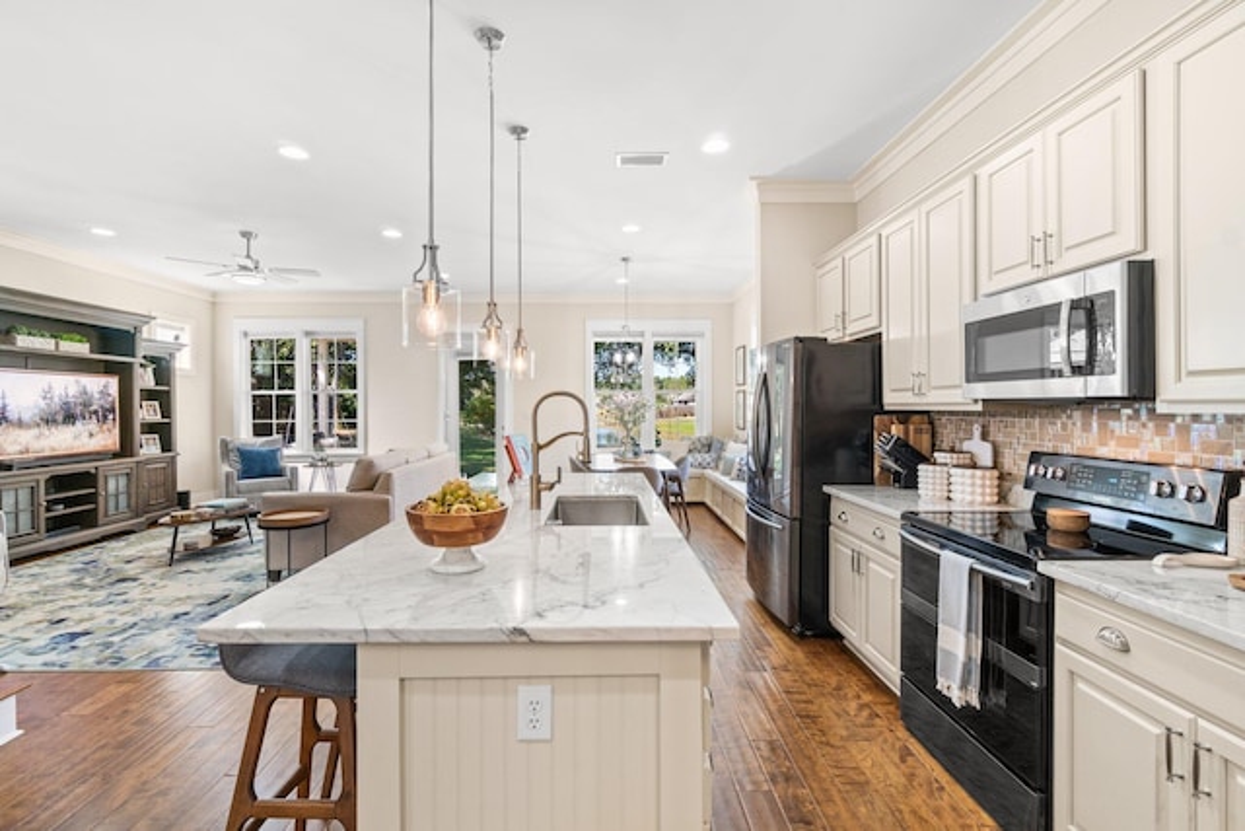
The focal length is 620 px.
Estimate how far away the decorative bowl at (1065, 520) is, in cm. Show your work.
Endpoints: (1045, 518), (1090, 522)
Real size ~ 14.8 cm
Size in the image = sqrt((1090 - 1045)**2 + (522 - 518)**2) = 45 px
Distance = focal length * real size / size in the image = 620 * 14.8 / 45 = 203.9 cm
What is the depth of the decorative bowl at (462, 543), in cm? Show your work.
Endpoints: (406, 517), (506, 517)
Real size ~ 25.2 cm
Size in the image = 506 - 406 = 100 px
Distance = focal length * real size / size in the image = 620 * 25.2 / 100 = 156.2 cm
